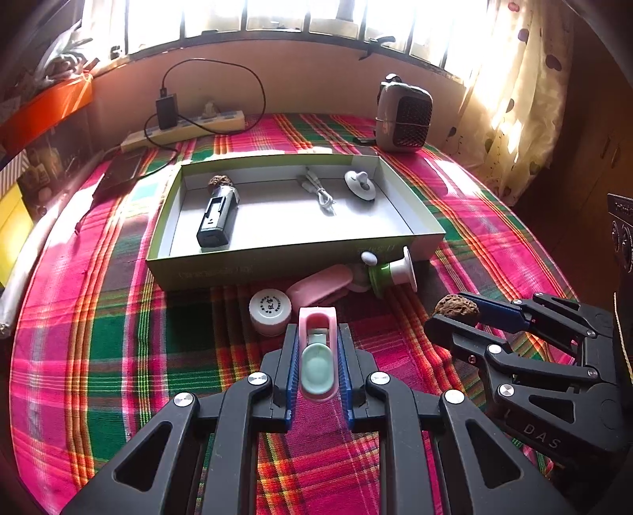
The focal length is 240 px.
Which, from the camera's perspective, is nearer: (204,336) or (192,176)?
(204,336)

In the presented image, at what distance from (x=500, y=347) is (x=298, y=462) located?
0.124 metres

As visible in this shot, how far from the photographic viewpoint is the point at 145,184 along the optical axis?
25.8 centimetres

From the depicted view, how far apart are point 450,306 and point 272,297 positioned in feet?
0.364

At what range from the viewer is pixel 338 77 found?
45.9cm

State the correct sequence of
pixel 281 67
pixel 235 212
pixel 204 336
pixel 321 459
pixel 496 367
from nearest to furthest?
pixel 496 367
pixel 321 459
pixel 204 336
pixel 235 212
pixel 281 67

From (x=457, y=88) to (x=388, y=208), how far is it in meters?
0.670

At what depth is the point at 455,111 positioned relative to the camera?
58.7cm

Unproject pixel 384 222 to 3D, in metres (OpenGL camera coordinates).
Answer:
(0.072, 0.049, -0.247)

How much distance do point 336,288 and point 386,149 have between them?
341 millimetres

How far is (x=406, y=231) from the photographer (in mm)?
241

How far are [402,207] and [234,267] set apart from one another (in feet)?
0.625

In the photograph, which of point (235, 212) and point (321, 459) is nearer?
point (321, 459)

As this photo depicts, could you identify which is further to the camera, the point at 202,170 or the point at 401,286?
the point at 202,170

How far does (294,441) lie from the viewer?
4.48 inches

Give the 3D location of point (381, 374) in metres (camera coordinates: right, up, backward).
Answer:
(0.023, -0.038, -0.080)

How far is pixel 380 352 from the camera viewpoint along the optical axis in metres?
0.157

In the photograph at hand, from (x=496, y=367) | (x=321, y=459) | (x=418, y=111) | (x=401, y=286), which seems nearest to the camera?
(x=496, y=367)

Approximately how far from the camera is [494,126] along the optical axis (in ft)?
1.675

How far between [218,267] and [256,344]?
0.058 meters

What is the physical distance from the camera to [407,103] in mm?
320

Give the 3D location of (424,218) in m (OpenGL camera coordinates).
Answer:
(0.106, 0.050, -0.220)

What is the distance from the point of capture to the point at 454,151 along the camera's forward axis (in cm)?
67.7
